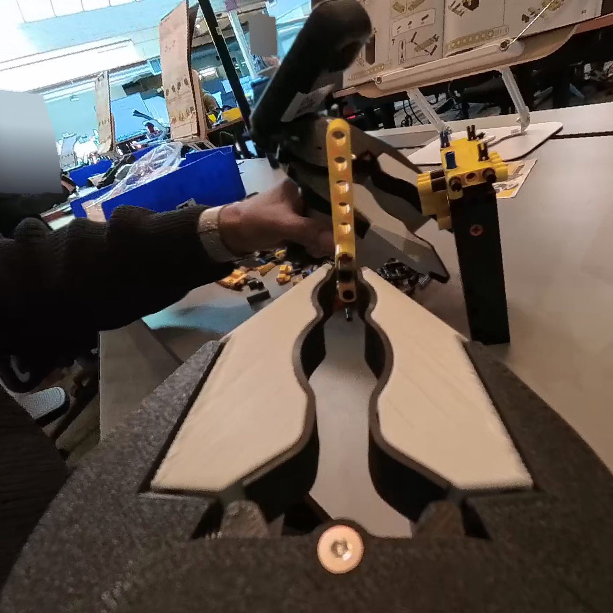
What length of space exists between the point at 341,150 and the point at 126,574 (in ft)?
0.376

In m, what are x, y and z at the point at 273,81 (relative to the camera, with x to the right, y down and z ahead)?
(-0.021, -0.155, 0.271)

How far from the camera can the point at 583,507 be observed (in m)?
0.056

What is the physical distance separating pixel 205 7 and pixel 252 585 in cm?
217.8

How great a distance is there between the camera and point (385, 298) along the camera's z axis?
4.39 inches

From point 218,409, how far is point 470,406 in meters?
0.051

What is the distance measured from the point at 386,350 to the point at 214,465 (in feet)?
0.154

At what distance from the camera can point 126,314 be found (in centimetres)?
39.6

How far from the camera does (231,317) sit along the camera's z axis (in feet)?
1.344

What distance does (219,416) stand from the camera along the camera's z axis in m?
0.079

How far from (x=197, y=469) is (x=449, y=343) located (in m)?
0.062

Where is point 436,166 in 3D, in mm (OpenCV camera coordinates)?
(211, -225, 599)

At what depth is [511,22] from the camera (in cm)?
43.0

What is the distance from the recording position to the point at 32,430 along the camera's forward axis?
329 millimetres

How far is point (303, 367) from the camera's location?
9.5 cm

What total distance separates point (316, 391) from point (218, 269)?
174 mm

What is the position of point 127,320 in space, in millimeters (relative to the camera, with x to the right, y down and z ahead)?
(-173, 14, 404)

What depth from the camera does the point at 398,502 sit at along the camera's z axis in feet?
0.240
